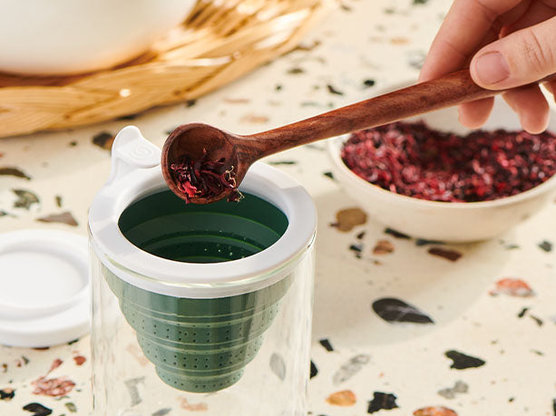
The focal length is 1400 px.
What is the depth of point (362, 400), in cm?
59.2
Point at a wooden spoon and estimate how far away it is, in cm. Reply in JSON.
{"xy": [320, 129], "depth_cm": 51.6}
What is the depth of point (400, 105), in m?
0.533
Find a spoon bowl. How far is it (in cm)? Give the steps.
Pixel: (201, 148)
Endpoints: (161, 152), (250, 162)
Apparent span = sqrt((250 - 161)^2 + (162 - 152)^2) = 90 px
Real span ≈ 3.1 cm
Distance from the camera = focal length * real span / apparent span = 1400 * 3.1 / 90 = 48.2 cm
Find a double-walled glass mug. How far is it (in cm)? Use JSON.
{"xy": [198, 333], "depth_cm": 48.8}
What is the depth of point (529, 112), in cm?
63.2
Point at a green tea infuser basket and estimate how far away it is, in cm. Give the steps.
Pixel: (196, 265)
Endpoints: (127, 127), (247, 364)
Apparent span = sqrt((247 - 127)^2 + (364 - 127)^2) = 266 px
Real span ≈ 9.5 cm
Distance from the camera = focal length * real span / apparent span = 1400 * 9.5 / 266 = 50.0 cm
